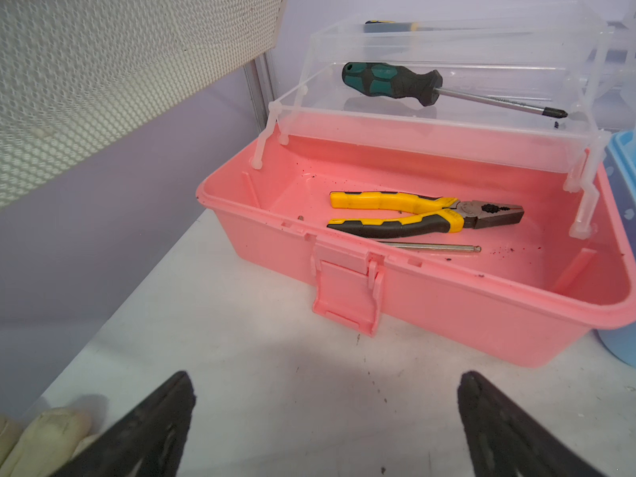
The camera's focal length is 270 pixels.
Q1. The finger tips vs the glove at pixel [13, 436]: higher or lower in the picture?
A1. Higher.

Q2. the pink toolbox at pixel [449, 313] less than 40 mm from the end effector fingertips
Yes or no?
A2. No.

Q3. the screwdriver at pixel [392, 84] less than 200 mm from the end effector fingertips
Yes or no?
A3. No.

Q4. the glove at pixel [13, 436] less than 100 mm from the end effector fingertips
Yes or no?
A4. No.

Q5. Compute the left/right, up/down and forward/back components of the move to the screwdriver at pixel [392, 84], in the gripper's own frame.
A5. Right by 64 mm; up by 94 mm; forward by 246 mm.

